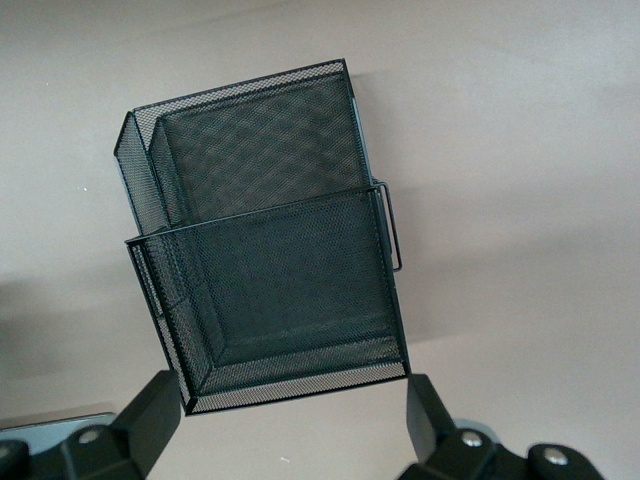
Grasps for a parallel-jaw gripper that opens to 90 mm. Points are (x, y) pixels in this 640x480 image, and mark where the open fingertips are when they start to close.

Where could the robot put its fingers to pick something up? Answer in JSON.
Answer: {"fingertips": [[239, 191], [244, 235]]}

